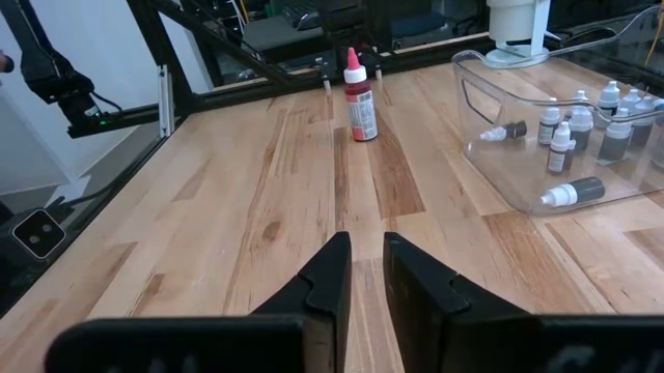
From where this photo was taken, how far away is the surface at (359, 144)? In centimetres, please.
approximately 46 cm
How much distance lies between the surface at (15, 113) and the surface at (468, 219), point to point? In centimetres, please.
approximately 256 cm
The surface at (468, 219) or the surface at (400, 191): which one is nearer the camera?
the surface at (468, 219)
Looking at this photo, is the surface at (608, 79) farther from the camera than the surface at (362, 187)?
yep
Find the distance between the surface at (608, 79) and the surface at (421, 325). In centimetres, please.
approximately 59 cm
Please determine whether the surface at (15, 113) is closer to the camera than the surface at (421, 325).
nope
If you stretched a string from the surface at (400, 191) straight to the surface at (359, 144), how long would it be? In centimetres, please.
approximately 13 cm
